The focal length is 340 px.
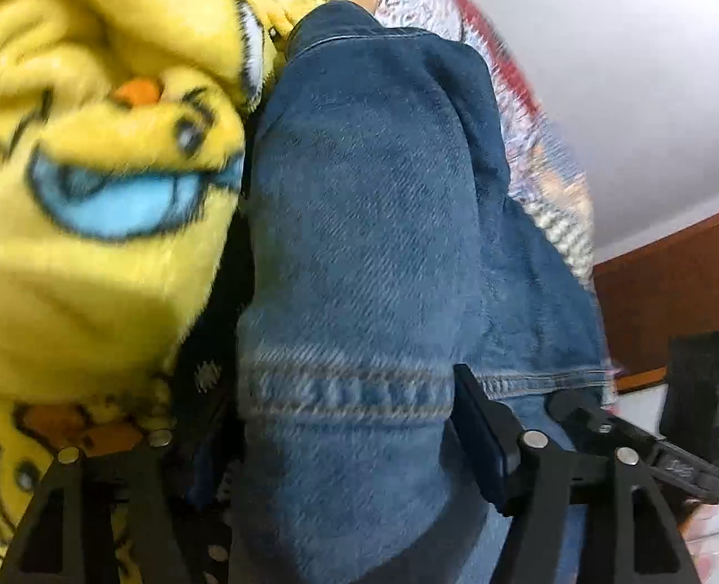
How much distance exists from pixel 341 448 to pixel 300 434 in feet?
0.035

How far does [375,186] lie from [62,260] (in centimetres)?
9.5

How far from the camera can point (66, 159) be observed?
0.061 meters

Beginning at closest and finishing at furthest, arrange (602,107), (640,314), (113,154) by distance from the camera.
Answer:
(113,154) < (602,107) < (640,314)

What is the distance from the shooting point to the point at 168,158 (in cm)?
8.3

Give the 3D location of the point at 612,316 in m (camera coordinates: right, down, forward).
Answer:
(1.578, 0.160, 1.701)

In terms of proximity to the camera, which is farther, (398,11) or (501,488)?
(398,11)

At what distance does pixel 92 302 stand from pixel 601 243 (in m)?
2.533

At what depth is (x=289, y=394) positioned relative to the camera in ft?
0.273

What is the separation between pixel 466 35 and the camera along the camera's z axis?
278 millimetres

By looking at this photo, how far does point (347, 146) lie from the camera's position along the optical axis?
0.104 meters

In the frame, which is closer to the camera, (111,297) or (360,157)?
(111,297)

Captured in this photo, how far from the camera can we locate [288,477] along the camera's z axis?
7.8cm

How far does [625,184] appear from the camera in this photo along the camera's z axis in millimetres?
1365

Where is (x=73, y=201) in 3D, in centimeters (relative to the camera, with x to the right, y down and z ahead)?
(-7.8, -2.4, 6.7)

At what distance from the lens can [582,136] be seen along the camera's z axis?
118.3 cm

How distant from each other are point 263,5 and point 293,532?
27.1 centimetres

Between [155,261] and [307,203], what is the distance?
0.049 metres

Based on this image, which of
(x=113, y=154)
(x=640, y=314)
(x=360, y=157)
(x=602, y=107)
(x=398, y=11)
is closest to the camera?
(x=113, y=154)

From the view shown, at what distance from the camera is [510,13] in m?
0.762

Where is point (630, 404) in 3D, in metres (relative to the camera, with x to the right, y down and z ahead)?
(1.174, 0.492, 1.072)

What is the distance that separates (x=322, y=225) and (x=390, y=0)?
241 mm

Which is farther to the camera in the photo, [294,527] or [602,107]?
[602,107]
